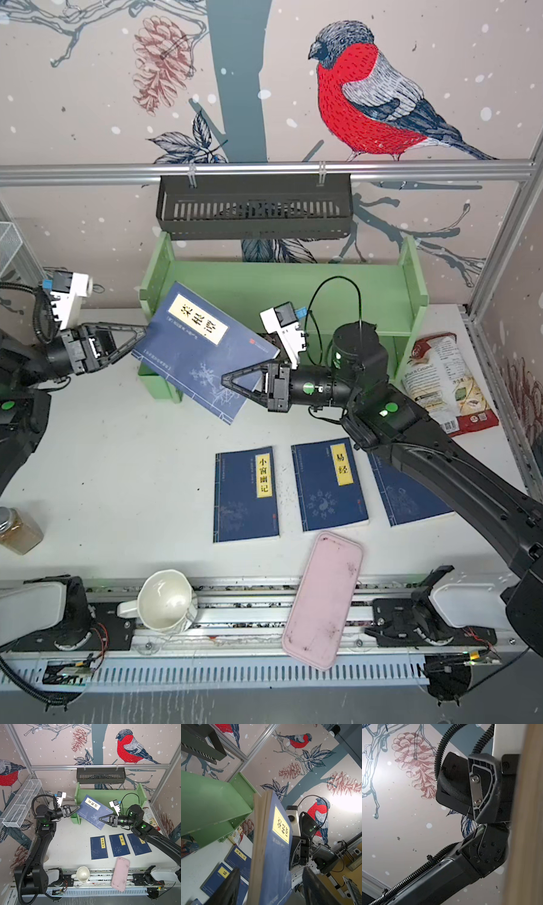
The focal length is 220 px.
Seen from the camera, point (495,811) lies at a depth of 21.7 centimetres.
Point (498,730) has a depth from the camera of 25.4 centimetres.
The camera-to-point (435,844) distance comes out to 74.0 centimetres.
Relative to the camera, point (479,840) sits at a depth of 33.3 centimetres.
